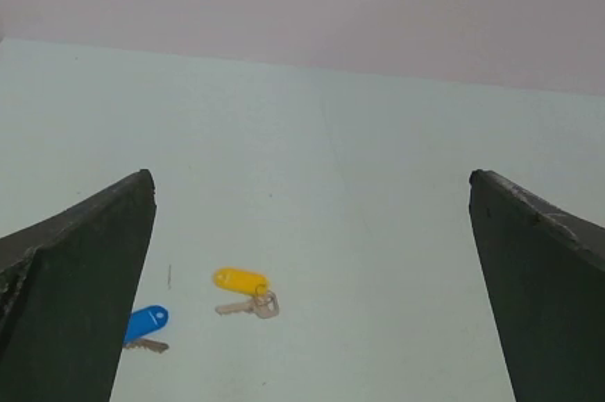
Q1. Starting at the blue tag near (151,318) and applying the offset to the yellow-tagged key near (242,282) twice, on which side of the yellow-tagged key near (242,282) do you land, right or left?
A. left B. right
A1. B

Q2. Would a robot be mistaken if it reported that the blue tag near (151,318) appears right of the yellow-tagged key near (242,282) in the camera image?
A. no B. yes
A2. B

